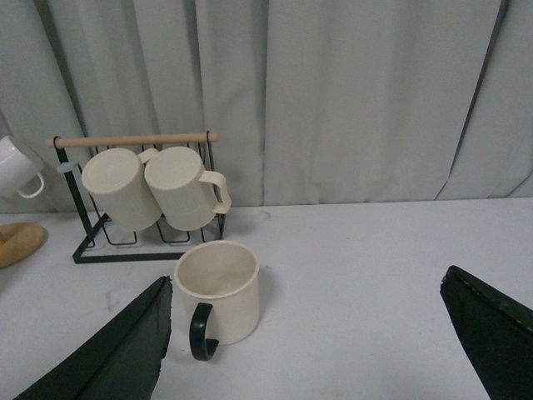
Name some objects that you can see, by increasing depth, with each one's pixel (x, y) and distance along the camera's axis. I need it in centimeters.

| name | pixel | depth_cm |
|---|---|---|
| white cup | [177, 177] | 41.2 |
| white cup | [113, 177] | 41.4 |
| white cup | [216, 282] | 43.6 |
| black metal mug rack | [203, 142] | 47.3 |
| white cup | [18, 164] | 48.1 |

